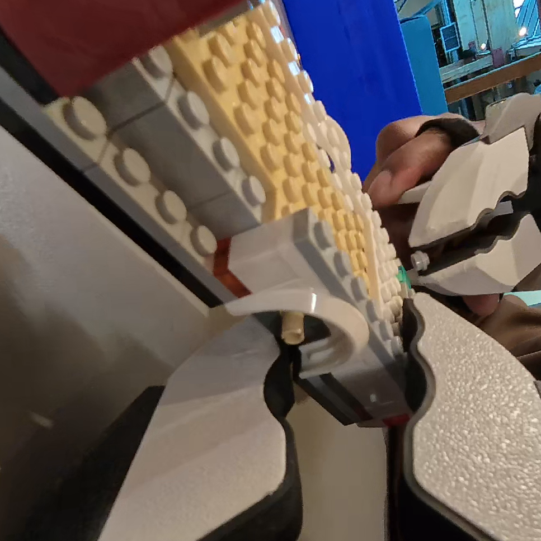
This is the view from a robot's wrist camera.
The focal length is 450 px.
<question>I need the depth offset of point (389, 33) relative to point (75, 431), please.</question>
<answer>33.3 cm.</answer>
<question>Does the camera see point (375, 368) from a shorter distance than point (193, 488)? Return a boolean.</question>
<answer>False</answer>
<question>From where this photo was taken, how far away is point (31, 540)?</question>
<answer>6.6 cm.</answer>
